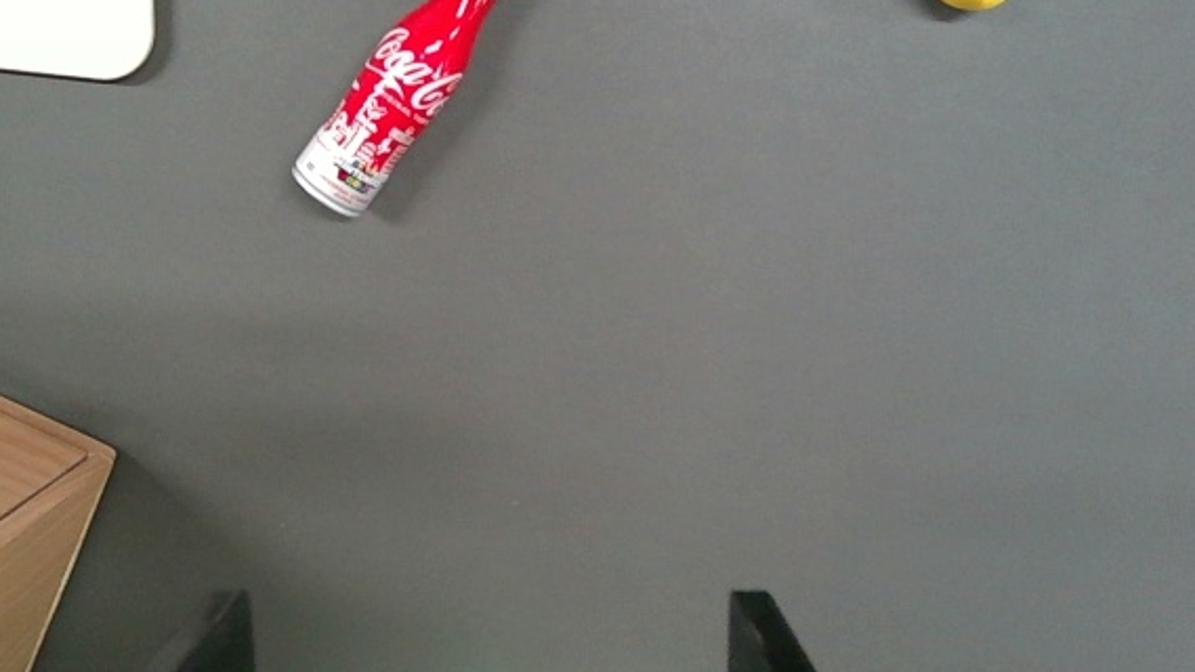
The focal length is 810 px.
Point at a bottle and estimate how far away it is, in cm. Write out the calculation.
Position in the image: (412, 70)
Opposite edges: (376, 50), (446, 100)
Span in the image = √((446 − 376)² + (100 − 50)²) = 86 px
Real span ≈ 5.0 cm
Depth = focal length × real span ÷ span in the image = 810 × 5.0 ÷ 86 = 47.1 cm
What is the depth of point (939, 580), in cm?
62.2
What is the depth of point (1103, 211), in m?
0.545
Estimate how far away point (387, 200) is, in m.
0.549
